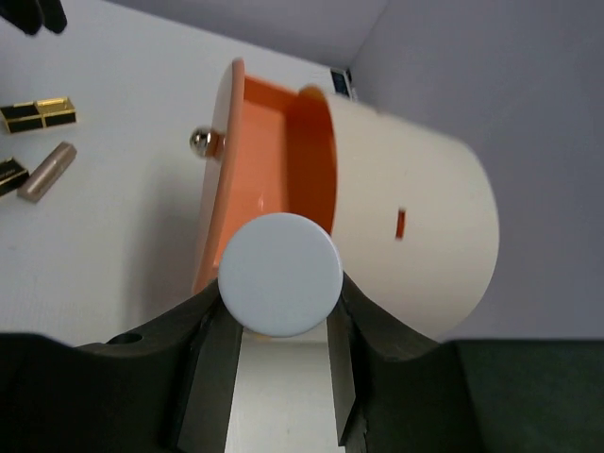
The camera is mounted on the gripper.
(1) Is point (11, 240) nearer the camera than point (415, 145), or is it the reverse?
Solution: point (415, 145)
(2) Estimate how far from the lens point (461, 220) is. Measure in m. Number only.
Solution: 0.295
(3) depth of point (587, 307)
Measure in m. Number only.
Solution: 0.368
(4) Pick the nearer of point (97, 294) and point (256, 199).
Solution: point (256, 199)
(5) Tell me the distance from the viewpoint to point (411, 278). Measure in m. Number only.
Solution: 0.285
